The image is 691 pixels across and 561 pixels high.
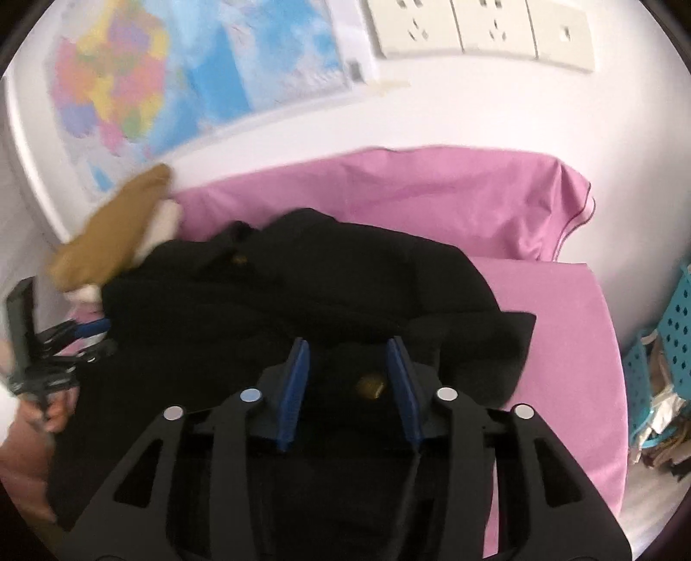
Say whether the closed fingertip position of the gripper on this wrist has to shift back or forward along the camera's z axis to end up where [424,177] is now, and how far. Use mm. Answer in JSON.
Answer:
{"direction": "forward", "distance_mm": 158}

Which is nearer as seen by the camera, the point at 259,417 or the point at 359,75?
the point at 259,417

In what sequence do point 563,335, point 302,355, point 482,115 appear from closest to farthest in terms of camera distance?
point 302,355, point 563,335, point 482,115

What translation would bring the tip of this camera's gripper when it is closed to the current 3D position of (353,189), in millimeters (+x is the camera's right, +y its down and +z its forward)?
(10, -157, 196)

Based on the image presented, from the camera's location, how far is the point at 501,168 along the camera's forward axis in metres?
0.253

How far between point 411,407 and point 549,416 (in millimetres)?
138

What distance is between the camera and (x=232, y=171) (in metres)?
0.358

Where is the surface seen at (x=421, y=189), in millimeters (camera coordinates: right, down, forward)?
(91, -115, 298)

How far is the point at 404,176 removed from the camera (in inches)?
11.58

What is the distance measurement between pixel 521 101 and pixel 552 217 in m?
0.149

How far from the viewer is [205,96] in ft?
0.869

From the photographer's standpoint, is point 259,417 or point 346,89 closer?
point 259,417

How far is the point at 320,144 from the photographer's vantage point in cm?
30.7

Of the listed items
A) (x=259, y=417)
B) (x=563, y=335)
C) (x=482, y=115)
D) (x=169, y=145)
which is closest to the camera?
(x=259, y=417)

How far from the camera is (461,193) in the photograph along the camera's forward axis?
0.945 ft

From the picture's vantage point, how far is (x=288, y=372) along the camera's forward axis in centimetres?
9.1

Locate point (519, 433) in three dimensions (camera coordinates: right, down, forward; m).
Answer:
(0.049, 0.042, 0.055)

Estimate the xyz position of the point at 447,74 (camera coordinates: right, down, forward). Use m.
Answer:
(0.110, -0.227, 0.205)

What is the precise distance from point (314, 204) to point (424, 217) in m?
0.150

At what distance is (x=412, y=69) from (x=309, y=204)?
22.7 cm

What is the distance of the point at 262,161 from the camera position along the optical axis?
33.9 cm

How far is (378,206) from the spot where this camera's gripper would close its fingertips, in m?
0.249

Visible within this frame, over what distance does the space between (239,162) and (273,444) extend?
387 millimetres

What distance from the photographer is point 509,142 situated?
9.34 inches

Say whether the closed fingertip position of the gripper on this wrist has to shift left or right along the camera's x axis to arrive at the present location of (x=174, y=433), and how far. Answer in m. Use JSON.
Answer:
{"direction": "left", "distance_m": 0.049}

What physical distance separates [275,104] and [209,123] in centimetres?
11.5

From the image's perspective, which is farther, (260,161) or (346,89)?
(260,161)
